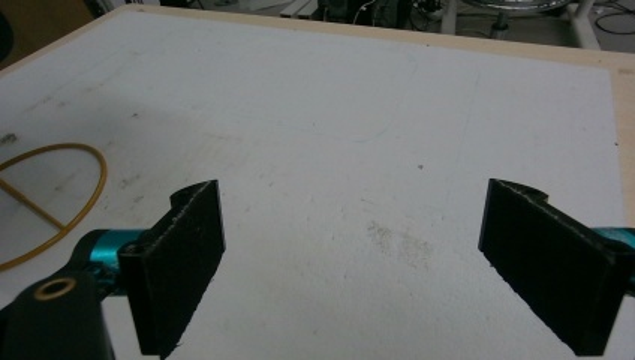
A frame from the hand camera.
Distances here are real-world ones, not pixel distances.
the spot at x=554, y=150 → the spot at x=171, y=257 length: 13 inches.
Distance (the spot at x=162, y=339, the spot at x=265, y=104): 13 inches.
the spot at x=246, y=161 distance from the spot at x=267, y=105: 3 inches.
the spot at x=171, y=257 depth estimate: 3 inches.
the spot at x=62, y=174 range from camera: 13 inches.
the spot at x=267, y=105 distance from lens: 15 inches.
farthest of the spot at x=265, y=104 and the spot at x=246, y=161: The spot at x=265, y=104.
